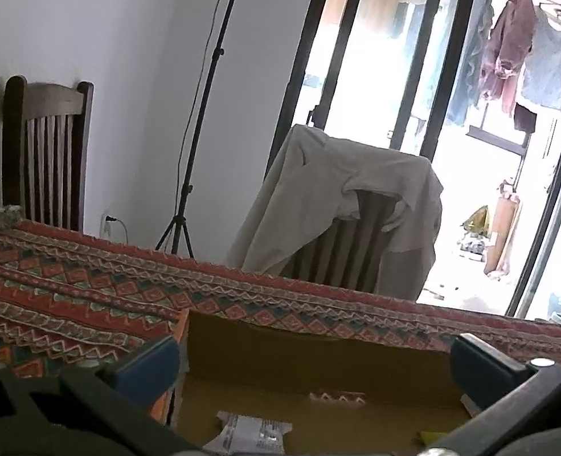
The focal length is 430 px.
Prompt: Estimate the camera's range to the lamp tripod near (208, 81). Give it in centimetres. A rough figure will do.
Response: approximately 162 cm

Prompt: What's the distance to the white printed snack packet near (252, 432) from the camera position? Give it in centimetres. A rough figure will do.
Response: approximately 29 cm

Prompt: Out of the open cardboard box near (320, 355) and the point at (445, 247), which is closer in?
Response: the open cardboard box near (320, 355)

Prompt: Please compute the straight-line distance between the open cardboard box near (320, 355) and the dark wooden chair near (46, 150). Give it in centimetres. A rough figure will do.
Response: approximately 81 cm

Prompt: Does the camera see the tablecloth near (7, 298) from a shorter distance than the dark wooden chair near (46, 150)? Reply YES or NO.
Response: YES

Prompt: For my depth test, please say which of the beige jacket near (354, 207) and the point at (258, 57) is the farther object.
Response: the point at (258, 57)

